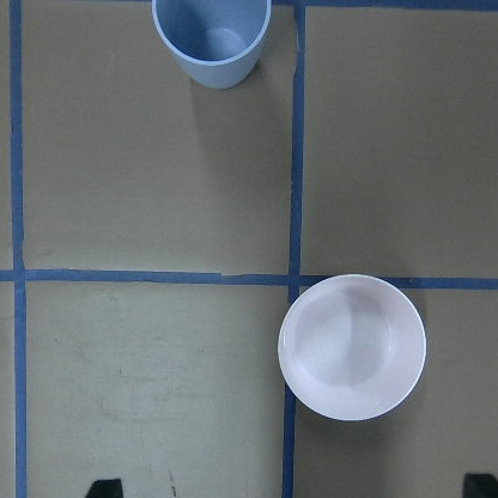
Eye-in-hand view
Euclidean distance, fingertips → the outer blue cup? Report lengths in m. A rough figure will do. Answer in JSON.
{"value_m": 0.41}
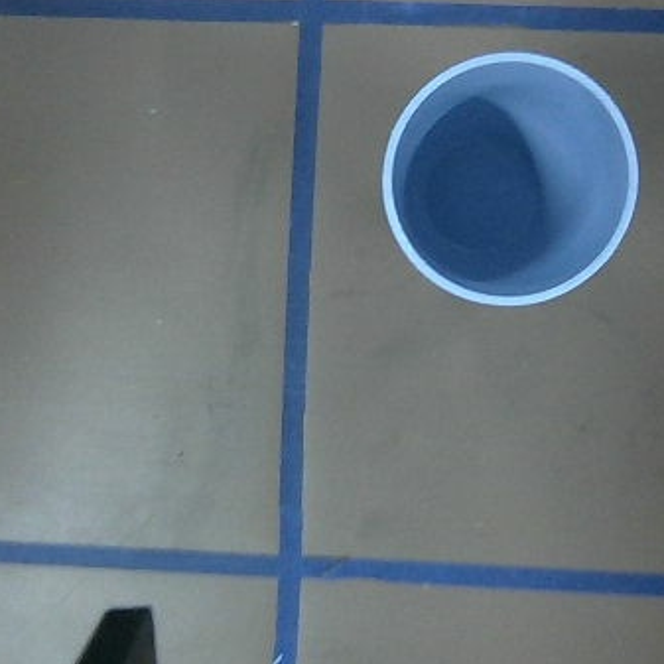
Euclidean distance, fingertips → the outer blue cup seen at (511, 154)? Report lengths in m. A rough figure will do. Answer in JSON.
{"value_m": 0.26}
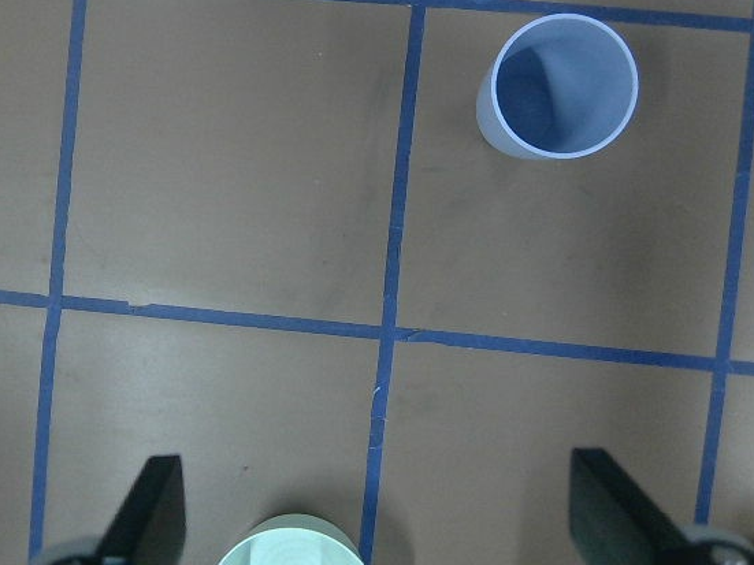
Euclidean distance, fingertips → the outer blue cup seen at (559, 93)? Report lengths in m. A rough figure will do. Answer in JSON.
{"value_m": 0.34}
